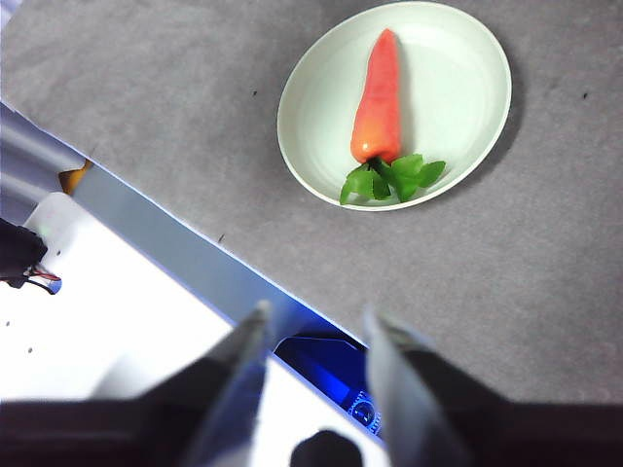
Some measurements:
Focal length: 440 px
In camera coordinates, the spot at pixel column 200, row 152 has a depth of 46cm.
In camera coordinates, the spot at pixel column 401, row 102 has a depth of 40cm.
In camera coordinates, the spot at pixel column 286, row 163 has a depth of 40cm.
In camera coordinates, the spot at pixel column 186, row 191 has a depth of 45cm.
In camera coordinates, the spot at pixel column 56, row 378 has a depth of 44cm.
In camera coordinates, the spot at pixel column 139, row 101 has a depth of 52cm.
